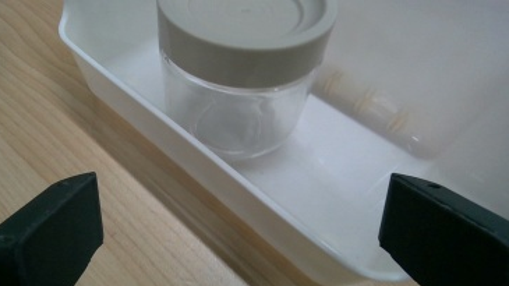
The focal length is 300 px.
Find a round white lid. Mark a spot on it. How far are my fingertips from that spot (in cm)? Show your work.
Where the fingertips would meet: at (236, 184), depth ≈ 11.2 cm
Round white lid: at (244, 43), depth ≈ 11.2 cm
Ahead = object depth − fingertip depth = 11.2 − 11.2 = 0.0 cm
Right of the fingertips ≈ 0.3 cm
Down from the fingertips ≈ -5.2 cm
Total distance = √(ahead² + right² + down²) = √(0.0² + 0.3² + (-5.2)²) = 5.2 cm
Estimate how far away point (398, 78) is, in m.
0.190
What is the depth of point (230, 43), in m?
0.111
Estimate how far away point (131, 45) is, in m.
0.233
